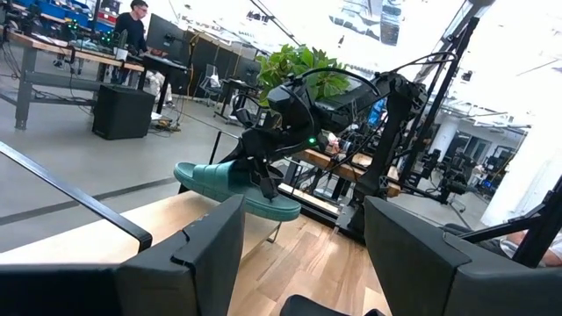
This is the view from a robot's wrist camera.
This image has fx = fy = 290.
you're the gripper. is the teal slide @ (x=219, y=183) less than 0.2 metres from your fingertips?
no

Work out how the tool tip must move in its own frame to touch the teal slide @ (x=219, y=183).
0.123 metres to the left, 0.154 metres down, 0.363 metres forward

